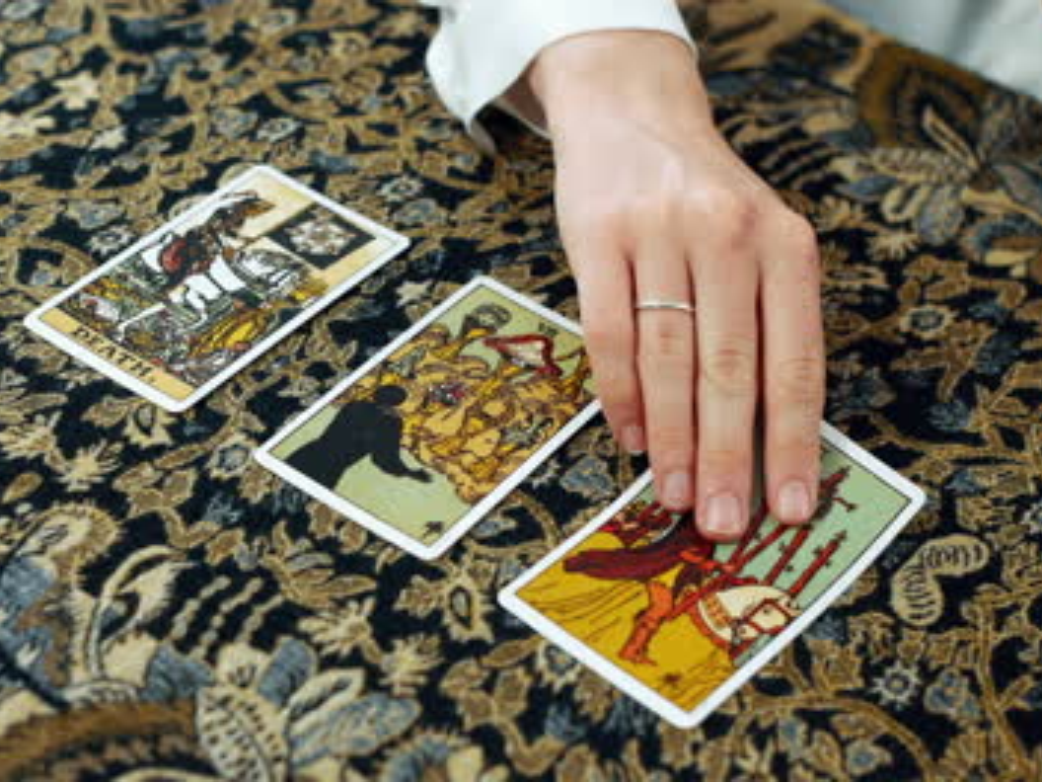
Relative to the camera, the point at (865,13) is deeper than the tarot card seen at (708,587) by 215 millimetres.
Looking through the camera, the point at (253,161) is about 801 millimetres away.
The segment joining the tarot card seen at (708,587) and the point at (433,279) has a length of 159 millimetres.
